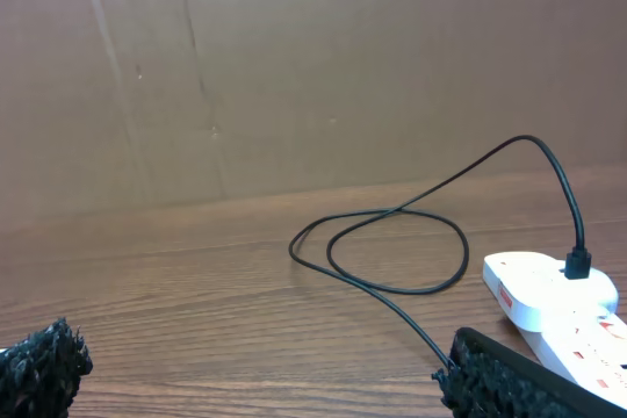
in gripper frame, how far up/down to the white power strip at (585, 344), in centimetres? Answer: 12.5 centimetres down
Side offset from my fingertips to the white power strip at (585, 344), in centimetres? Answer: 22.1 centimetres to the right
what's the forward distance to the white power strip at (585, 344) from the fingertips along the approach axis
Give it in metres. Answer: 0.128 metres
